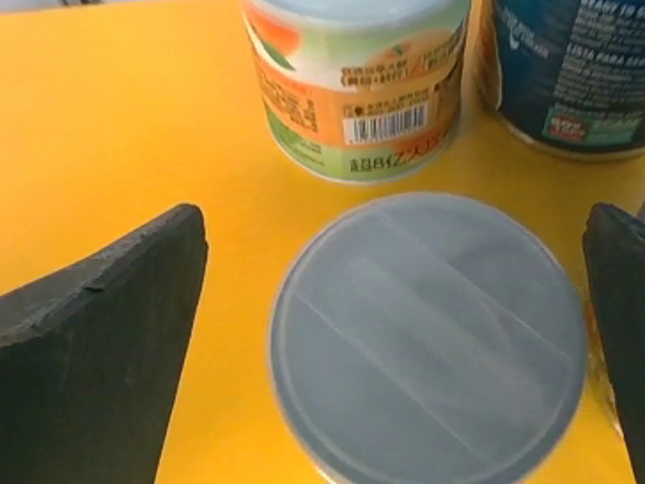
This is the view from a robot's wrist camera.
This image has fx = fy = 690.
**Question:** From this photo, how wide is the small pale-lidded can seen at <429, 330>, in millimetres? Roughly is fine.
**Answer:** 66

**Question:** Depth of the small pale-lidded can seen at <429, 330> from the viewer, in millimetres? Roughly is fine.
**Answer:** 147

